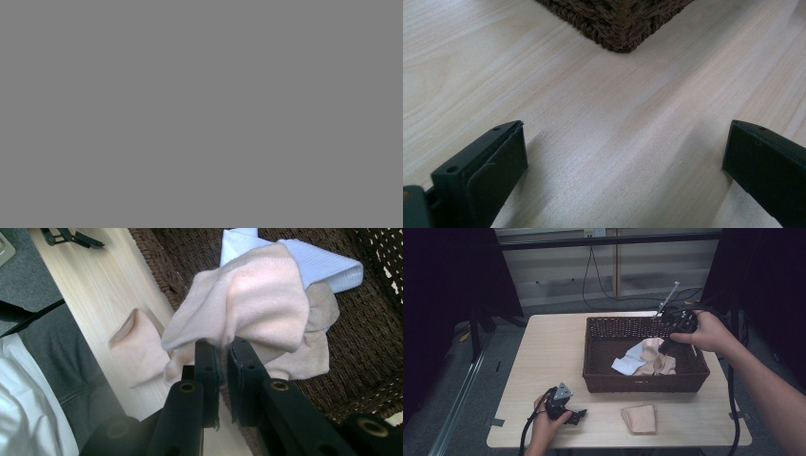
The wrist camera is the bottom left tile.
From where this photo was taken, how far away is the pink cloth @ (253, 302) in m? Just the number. 0.109
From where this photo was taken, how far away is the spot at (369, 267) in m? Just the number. 0.284
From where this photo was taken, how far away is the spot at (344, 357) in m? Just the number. 0.288
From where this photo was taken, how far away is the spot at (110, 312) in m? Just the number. 0.335
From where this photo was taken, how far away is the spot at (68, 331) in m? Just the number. 0.430
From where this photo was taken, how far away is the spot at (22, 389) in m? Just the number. 0.390
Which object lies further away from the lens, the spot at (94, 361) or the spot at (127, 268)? spot at (94, 361)
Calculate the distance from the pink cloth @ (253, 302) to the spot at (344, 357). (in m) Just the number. 0.252
